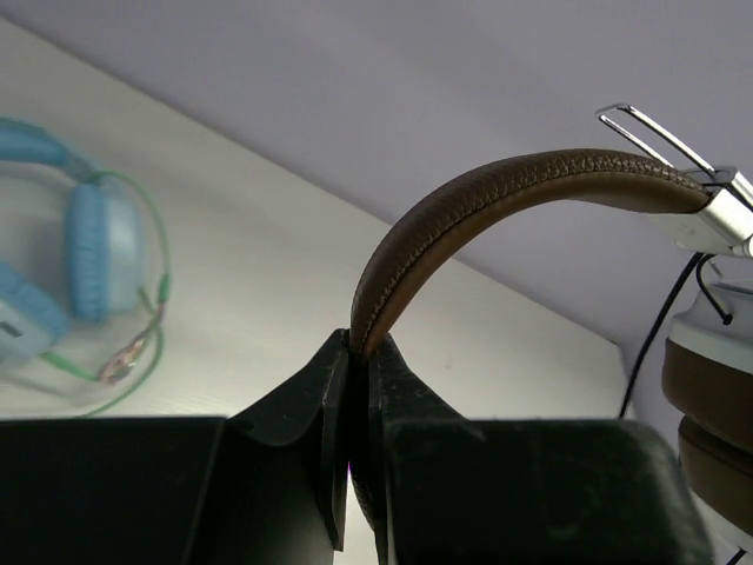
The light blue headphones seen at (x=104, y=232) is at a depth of 34.8 cm.
